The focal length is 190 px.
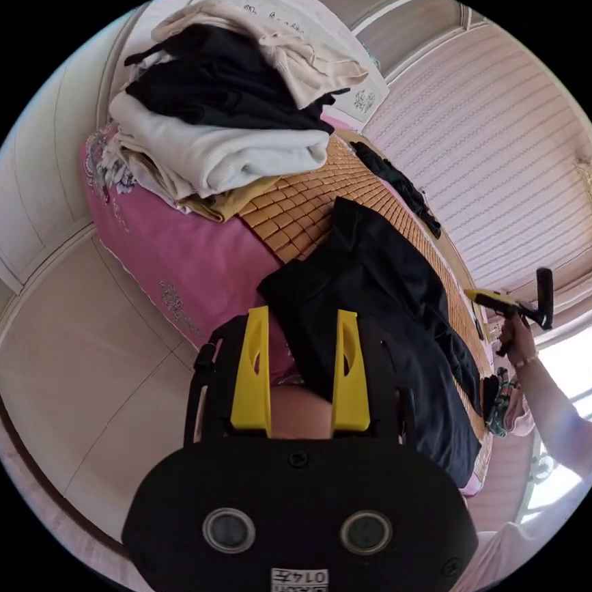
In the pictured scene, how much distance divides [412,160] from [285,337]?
231.7cm

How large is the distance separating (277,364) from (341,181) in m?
0.595

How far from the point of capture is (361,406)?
0.062 m

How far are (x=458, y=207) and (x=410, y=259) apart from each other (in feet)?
6.615

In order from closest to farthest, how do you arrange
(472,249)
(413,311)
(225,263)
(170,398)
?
(225,263) < (413,311) < (170,398) < (472,249)

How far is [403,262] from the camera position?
0.418 meters

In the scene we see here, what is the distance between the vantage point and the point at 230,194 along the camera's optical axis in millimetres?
268

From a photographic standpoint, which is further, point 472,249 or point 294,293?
point 472,249

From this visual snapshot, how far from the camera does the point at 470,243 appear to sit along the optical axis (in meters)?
1.610

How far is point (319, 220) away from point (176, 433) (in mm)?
814

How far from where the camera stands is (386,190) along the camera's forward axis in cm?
87.3

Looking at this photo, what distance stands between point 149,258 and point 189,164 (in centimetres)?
17.8

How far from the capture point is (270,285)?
0.843 feet

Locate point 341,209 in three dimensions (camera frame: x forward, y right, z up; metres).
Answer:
(0.387, 0.097, 0.189)

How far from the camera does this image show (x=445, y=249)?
1.216m

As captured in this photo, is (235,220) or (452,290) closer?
(235,220)

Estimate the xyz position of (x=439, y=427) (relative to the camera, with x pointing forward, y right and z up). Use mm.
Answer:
(317, 349, -319)

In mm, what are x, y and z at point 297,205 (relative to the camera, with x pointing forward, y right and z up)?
(379, 1, 188)

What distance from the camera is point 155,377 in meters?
0.555

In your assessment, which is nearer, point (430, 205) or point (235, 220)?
point (235, 220)

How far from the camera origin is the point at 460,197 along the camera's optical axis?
143.2 cm

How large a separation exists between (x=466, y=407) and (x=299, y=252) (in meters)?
0.831

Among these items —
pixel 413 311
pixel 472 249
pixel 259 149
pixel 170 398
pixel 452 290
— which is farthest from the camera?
pixel 472 249
